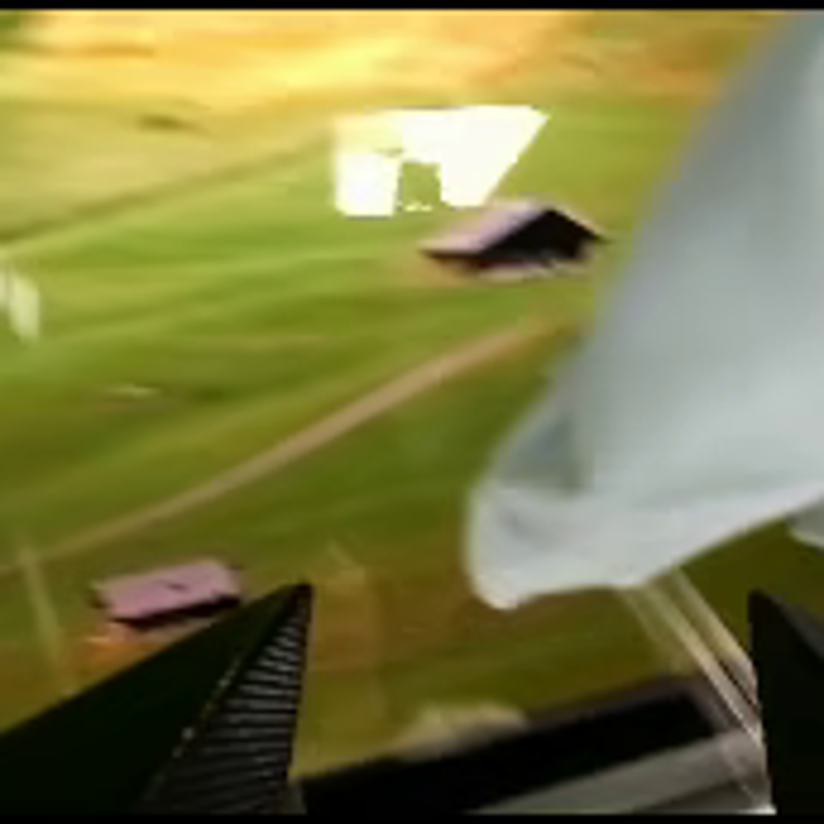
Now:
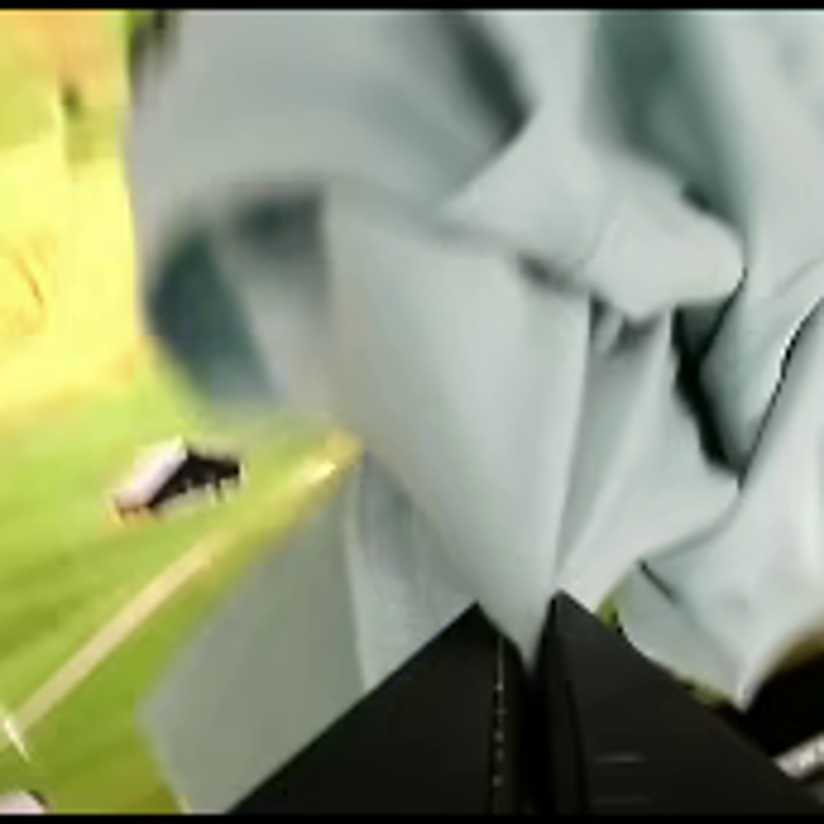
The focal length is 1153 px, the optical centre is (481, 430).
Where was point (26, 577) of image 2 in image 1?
[292, 313]
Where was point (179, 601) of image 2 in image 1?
[459, 385]
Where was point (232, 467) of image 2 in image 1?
[597, 236]
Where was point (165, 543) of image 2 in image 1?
[472, 311]
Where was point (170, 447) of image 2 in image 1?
[528, 195]
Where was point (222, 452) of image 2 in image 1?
[589, 219]
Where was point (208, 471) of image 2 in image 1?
[567, 234]
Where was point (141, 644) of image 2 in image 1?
[395, 426]
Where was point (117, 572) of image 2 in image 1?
[402, 333]
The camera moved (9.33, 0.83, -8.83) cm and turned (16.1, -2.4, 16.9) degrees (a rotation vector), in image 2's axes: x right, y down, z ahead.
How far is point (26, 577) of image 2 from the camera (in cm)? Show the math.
Same point in image 1: (292, 313)
Lens distortion: small
With the camera's turn undone = (292, 313) rotated by (-16.1, 2.4, -16.9) degrees = (360, 689)
Shift in x = 360 - 26 = 334 px
Pixels from centre = 360 - 481 = -121 px
Depth = (focal length · move right - pixels from centre · move ahead) / shift = (1153 · 9.33 - (-121) · (-8.83)) / 334 = (10757.49 - 1068.43) / 334 = 9689.06 / 334 = 29.0 cm
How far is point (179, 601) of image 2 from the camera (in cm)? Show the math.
Same point in image 1: (459, 385)
Lens distortion: small
With the camera's turn undone = (459, 385) rotated by (-16.1, 2.4, -16.9) degrees = (543, 711)
Shift in x = 543 - 179 = 364 px
Pixels from centre = 543 - 481 = 62 px
Depth = (focal length · move right - pixels from centre · move ahead) / shift = (1153 · 9.33 - 62 · (-8.83)) / 364 = (10757.49 - (-547.46)) / 364 = 11304.95 / 364 = 31.1 cm
